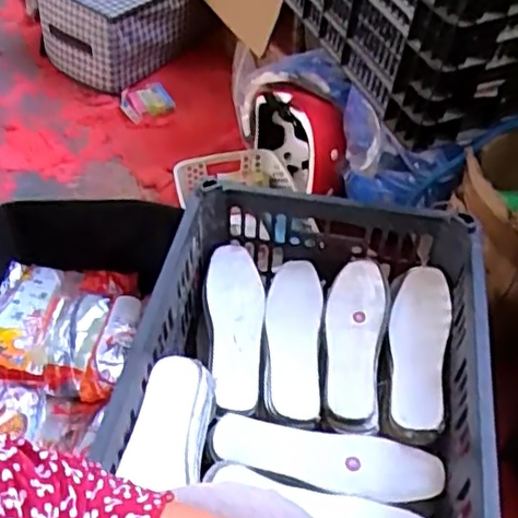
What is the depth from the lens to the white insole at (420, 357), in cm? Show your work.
Opposite edges: (425, 265), (411, 431)
Physical size parallel to the image plane ≈ 19.0 cm
Apparent size = √((425 − 411)² + (431 − 265)²) = 167 px
Focal length ≈ 680 px
Distance from the camera = focal length × physical size ÷ apparent size = 680 × 19.0 ÷ 167 = 77.4 cm
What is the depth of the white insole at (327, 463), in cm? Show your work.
Opposite edges: (210, 436), (445, 481)
Physical size parallel to the image plane ≈ 25.1 cm
Apparent size = √((445 − 210)² + (481 − 436)²) = 239 px
Distance from the camera = focal length × physical size ÷ apparent size = 680 × 25.1 ÷ 239 = 71.4 cm
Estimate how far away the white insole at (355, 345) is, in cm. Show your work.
Opposite edges: (360, 258), (346, 430)
Physical size parallel to the image plane ≈ 20.0 cm
Apparent size = √((360 − 346)² + (430 − 258)²) = 173 px
Distance from the camera = focal length × physical size ÷ apparent size = 680 × 20.0 ÷ 173 = 78.6 cm
